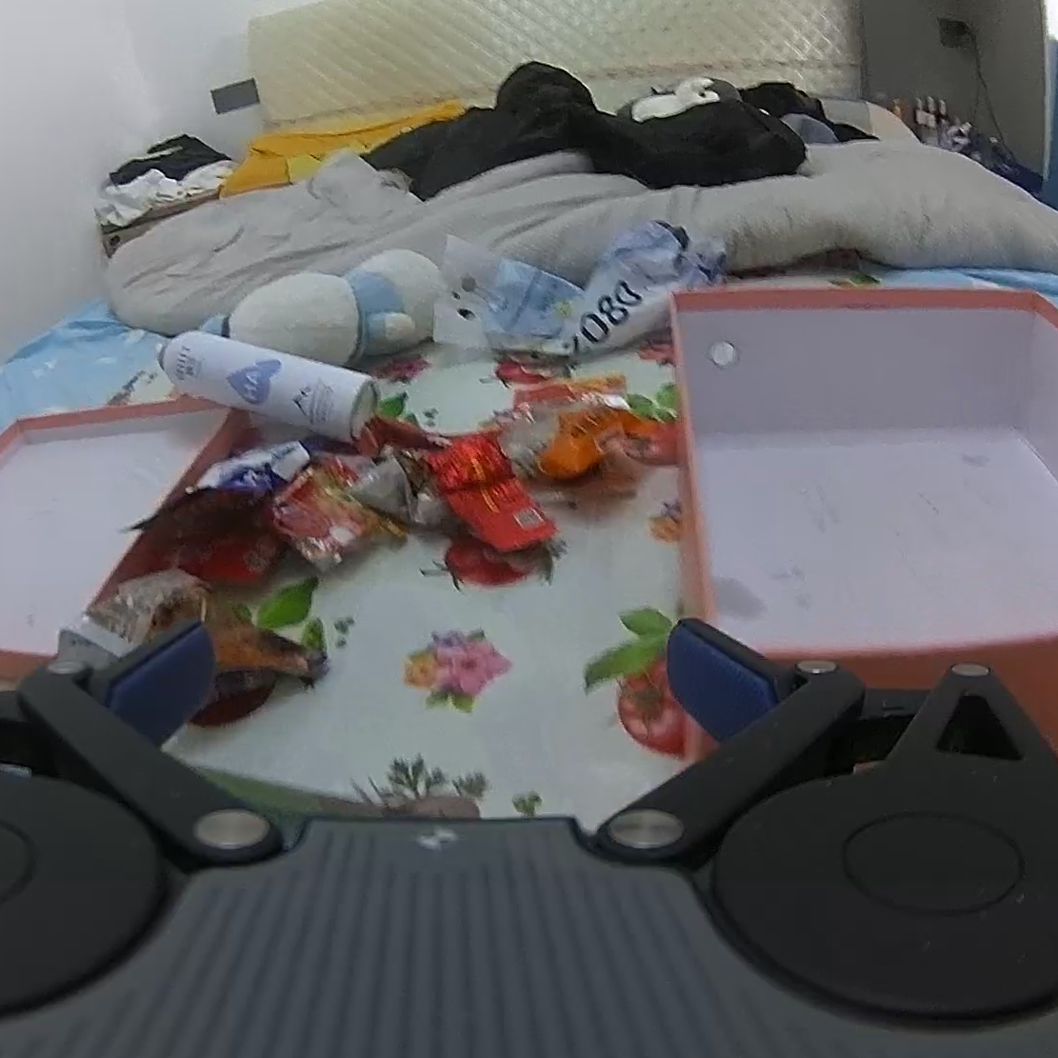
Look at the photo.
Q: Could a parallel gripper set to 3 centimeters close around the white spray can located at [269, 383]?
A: no
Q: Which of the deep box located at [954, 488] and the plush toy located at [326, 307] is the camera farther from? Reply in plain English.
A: When the deep box located at [954, 488] and the plush toy located at [326, 307] are compared by camera distance, the farther is the plush toy.
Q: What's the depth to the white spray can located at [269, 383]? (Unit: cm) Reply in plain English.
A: Seen from the camera, the white spray can located at [269, 383] lies at a depth of 59.1 centimeters.
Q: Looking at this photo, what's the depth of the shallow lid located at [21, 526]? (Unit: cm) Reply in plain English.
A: The shallow lid located at [21, 526] has a depth from the camera of 58.0 centimeters.
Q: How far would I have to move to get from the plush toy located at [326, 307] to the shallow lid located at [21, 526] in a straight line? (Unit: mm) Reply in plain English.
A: The 3D distance between the plush toy located at [326, 307] and the shallow lid located at [21, 526] comes to 364 millimeters.
